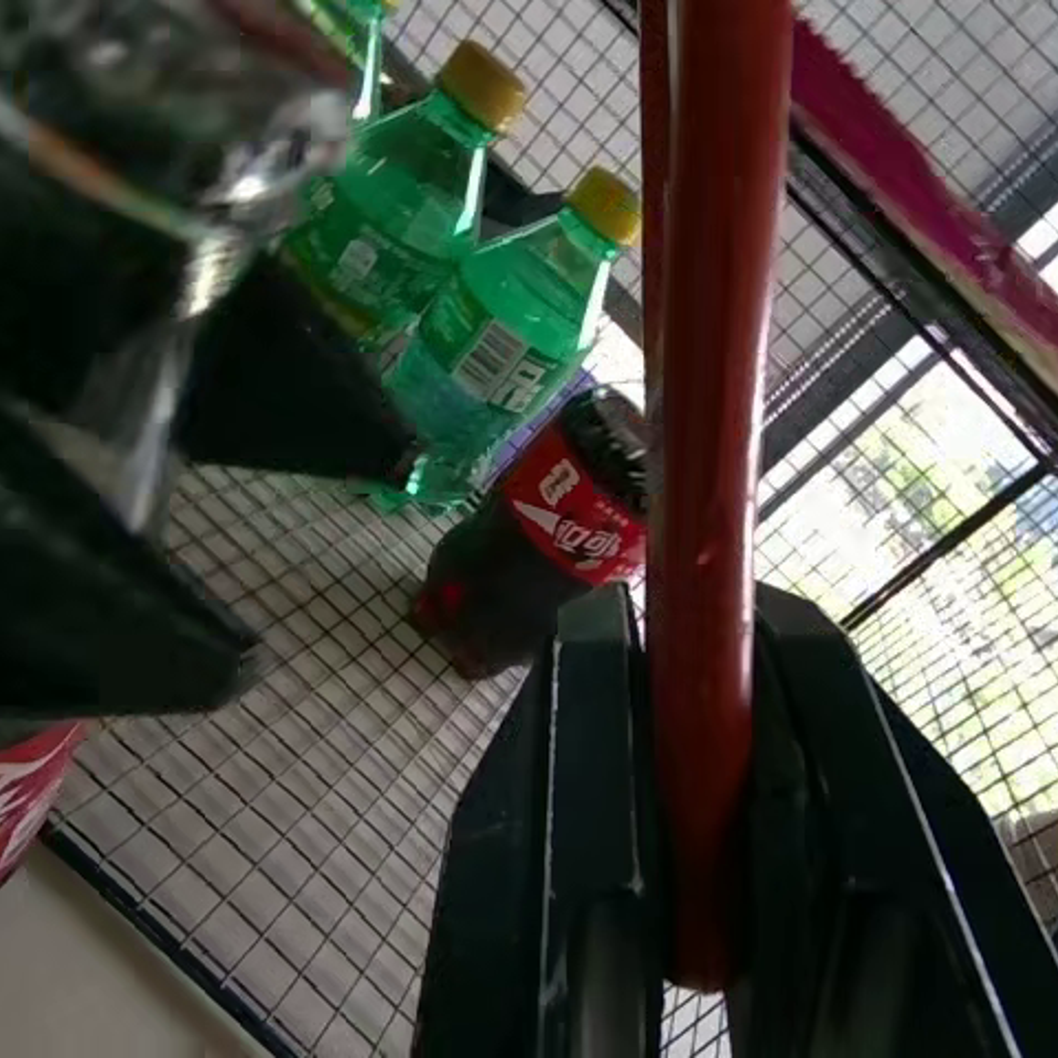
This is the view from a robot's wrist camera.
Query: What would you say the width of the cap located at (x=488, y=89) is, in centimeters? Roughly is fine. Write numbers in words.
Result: Two centimetres.
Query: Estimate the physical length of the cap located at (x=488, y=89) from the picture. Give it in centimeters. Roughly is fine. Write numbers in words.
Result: Three centimetres.
